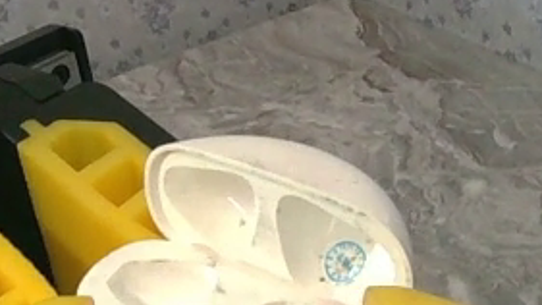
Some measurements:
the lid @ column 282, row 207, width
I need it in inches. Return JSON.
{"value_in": 0.8}

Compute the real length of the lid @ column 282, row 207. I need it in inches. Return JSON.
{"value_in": 1.7}

